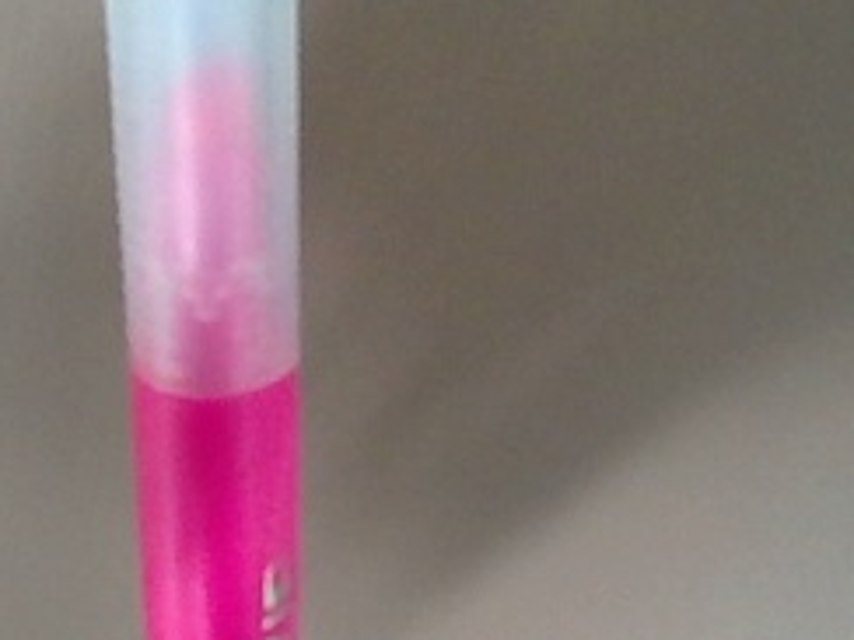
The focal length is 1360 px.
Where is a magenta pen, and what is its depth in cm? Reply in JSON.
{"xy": [201, 15], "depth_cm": 10.4}
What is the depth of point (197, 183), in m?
0.11
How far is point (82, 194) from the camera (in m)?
0.17
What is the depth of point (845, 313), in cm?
19.0
